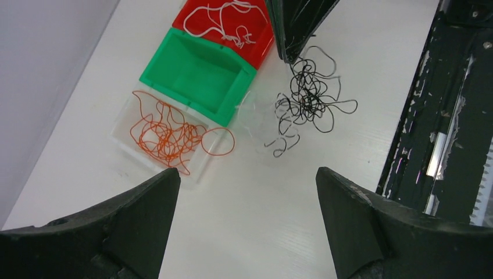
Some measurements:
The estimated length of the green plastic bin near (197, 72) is 18 centimetres.
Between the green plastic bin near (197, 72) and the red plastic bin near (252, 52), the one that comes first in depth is the red plastic bin.
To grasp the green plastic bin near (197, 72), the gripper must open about 12 centimetres.
